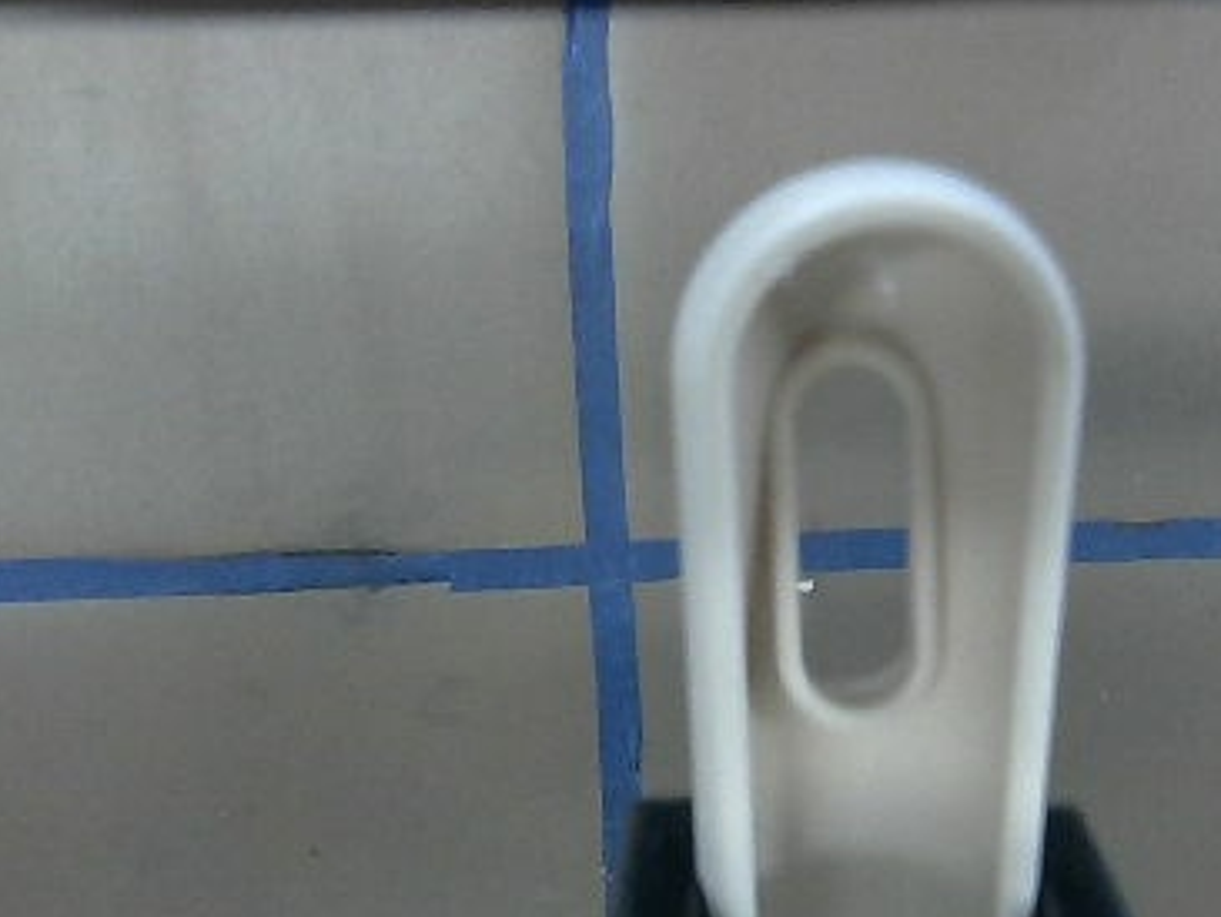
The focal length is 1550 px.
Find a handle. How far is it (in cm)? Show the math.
Location: (868, 808)
Edge pixels: (694, 756), (1045, 756)
Size in pixels = 1045 - 694 = 351 px
Actual size ~ 3.3 cm
Distance = focal length * actual size / size in pixels = 1550 * 3.3 / 351 = 14.6 cm
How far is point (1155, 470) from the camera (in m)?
0.367
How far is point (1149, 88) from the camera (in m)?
0.354
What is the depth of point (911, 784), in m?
0.157
